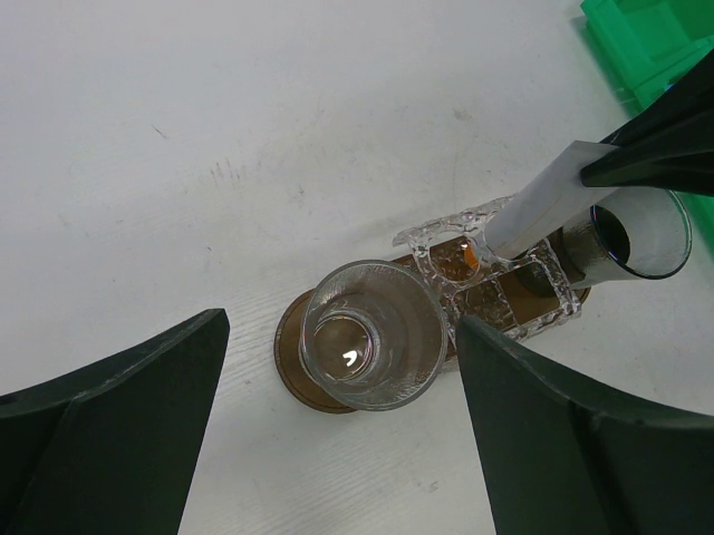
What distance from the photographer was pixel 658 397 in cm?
42.4

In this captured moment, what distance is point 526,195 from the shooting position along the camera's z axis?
0.254 metres

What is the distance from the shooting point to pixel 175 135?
38.4 centimetres

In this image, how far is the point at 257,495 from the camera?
32.8cm

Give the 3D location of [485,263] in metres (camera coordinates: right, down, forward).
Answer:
(0.090, -0.006, 0.301)

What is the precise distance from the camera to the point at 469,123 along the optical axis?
1.501ft

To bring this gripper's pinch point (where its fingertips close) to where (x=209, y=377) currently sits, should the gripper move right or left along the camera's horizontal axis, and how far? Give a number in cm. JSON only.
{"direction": "left", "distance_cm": 3.9}

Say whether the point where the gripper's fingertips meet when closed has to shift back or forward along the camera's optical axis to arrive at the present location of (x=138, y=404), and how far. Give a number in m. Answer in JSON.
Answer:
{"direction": "back", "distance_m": 0.058}

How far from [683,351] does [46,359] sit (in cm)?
57.8

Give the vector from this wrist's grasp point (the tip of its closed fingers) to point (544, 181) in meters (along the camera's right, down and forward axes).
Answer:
(0.107, -0.066, 0.084)

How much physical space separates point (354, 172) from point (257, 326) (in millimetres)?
169

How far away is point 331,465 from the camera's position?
13.56 inches

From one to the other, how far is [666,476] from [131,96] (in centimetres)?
44.5

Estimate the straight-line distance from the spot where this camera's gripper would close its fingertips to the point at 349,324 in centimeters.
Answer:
17.4

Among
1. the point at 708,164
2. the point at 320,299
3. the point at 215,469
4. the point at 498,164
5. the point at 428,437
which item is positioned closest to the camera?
the point at 708,164

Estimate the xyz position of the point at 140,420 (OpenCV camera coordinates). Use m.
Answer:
(-0.046, 0.032, 0.092)

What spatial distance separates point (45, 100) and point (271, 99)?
0.190 m

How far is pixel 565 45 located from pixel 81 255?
561mm

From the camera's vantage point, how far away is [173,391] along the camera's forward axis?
10.8 centimetres

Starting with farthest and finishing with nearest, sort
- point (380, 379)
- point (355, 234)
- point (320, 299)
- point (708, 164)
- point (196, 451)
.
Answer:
point (355, 234), point (380, 379), point (320, 299), point (708, 164), point (196, 451)

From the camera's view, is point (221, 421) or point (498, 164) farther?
point (498, 164)

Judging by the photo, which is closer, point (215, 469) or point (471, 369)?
point (471, 369)

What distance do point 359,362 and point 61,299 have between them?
0.232 meters

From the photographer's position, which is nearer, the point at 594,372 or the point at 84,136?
the point at 84,136

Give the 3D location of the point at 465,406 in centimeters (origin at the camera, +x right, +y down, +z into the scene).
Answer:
(9.7, 11.6, 38.0)

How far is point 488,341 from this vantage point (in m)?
0.114

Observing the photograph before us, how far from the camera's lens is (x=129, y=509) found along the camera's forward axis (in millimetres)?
89
